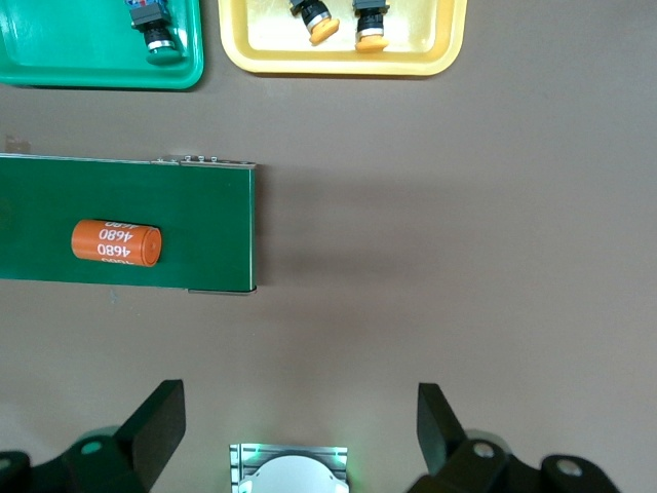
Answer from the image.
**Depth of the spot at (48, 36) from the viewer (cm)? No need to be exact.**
45 cm

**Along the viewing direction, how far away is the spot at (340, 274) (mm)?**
551 mm

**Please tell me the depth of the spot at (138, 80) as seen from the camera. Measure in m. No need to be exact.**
0.45 m

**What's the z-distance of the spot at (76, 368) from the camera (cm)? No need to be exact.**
61 cm

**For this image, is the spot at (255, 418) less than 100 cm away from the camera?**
yes

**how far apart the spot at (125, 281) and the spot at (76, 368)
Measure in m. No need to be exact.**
0.24 m

